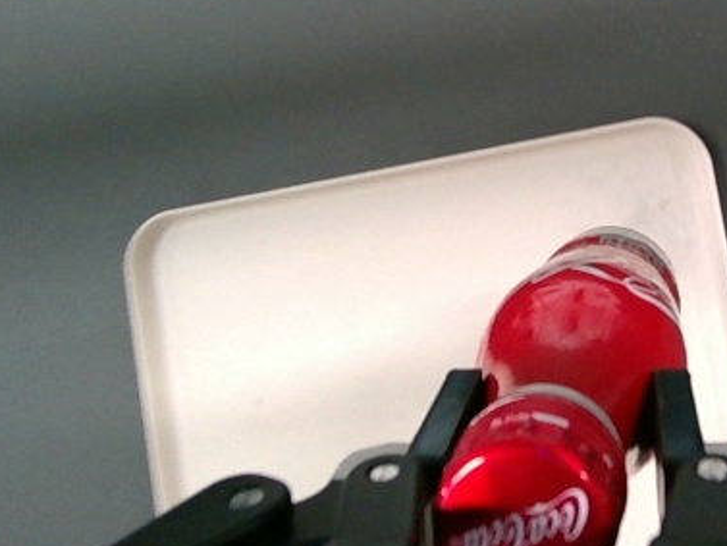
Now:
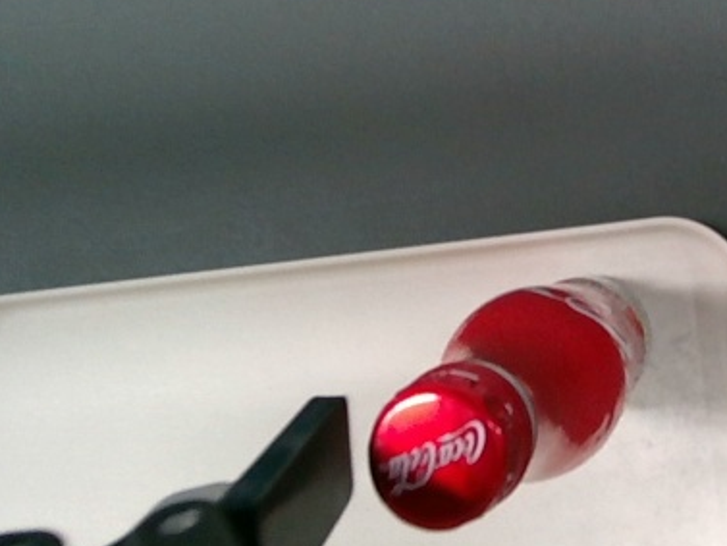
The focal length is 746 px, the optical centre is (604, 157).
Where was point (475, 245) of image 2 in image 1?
[514, 149]
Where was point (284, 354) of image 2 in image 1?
[384, 235]
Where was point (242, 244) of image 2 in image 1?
[345, 160]
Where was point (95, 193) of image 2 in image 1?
[232, 132]
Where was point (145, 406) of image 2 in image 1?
[288, 279]
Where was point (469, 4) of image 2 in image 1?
out of view
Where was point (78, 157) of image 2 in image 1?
[216, 106]
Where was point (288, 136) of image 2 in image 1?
[371, 80]
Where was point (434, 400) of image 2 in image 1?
moved
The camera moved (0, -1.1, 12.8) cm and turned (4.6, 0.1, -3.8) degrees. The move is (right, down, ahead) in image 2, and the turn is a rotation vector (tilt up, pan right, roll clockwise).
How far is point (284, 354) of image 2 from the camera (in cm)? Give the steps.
Same point in image 1: (384, 235)
Lens distortion: small
Without the rotation = (384, 235) rotated by (-4.6, -0.1, 3.8) degrees = (373, 281)
Parallax in x = 373 − 284 = 89 px
Pixels from centre = 373 − 604 = -231 px
Depth = (focal length × move right − pixels from centre × move ahead) ÷ parallax = (746 × 0 − (-231) × 12.8) ÷ 89 = (0 − (-2956.8)) ÷ 89 = 2956.8 ÷ 89 = 33.2 cm
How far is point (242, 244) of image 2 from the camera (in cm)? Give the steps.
Same point in image 1: (345, 160)
Lens distortion: small
Without the rotation = (345, 160) rotated by (-4.6, -0.1, 3.8) degrees = (341, 203)
Parallax in x = 341 − 242 = 99 px
Pixels from centre = 341 − 604 = -263 px
Depth = (focal length × move right − pixels from centre × move ahead) ÷ parallax = (746 × 0 − (-263) × 12.8) ÷ 99 = (0 − (-3366.4)) ÷ 99 = 3366.4 ÷ 99 = 34.0 cm
